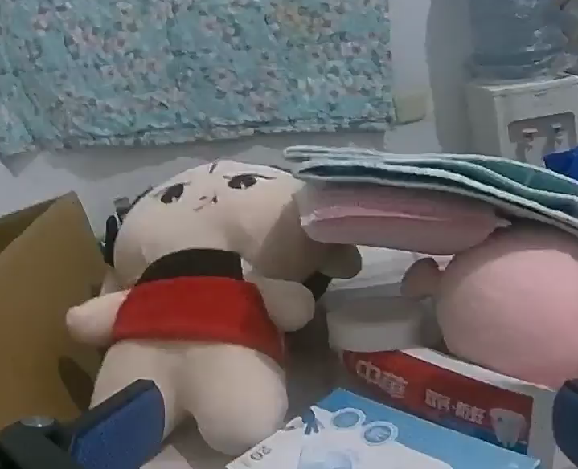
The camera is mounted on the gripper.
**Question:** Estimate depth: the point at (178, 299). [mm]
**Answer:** 311 mm

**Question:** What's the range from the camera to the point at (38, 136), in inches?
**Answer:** 71 in

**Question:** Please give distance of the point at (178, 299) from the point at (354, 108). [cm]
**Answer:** 152 cm

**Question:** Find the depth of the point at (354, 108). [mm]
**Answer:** 1751 mm

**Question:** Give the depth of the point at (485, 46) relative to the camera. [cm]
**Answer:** 156 cm

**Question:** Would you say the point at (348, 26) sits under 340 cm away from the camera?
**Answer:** yes

